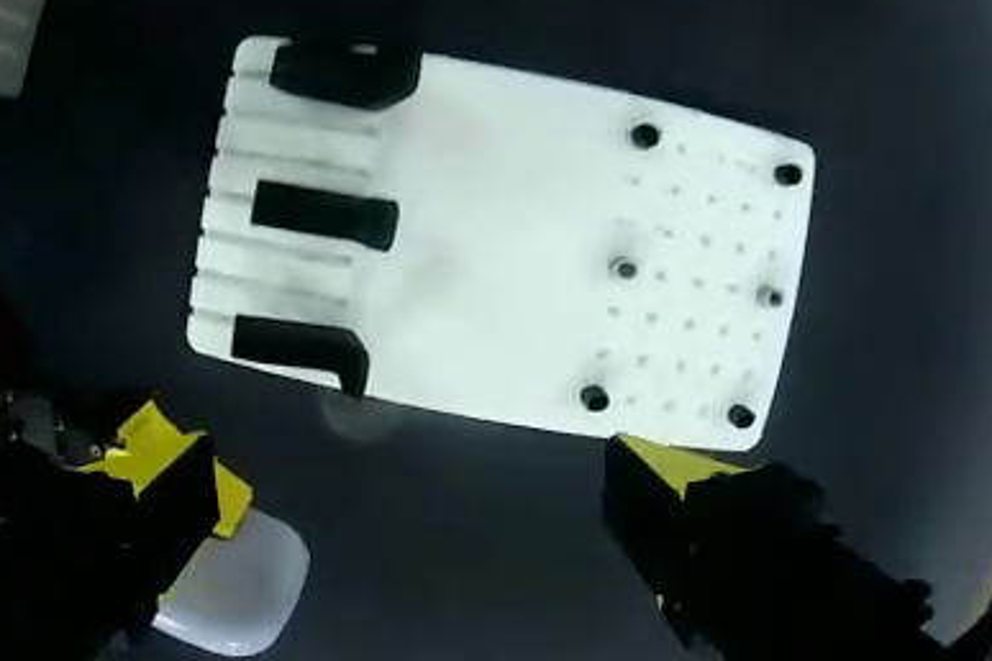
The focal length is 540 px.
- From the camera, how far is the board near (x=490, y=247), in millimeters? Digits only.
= 238
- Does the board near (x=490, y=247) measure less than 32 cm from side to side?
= yes
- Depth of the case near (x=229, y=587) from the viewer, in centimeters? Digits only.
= 9.9
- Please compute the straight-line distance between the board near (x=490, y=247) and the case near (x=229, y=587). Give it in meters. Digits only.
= 0.175
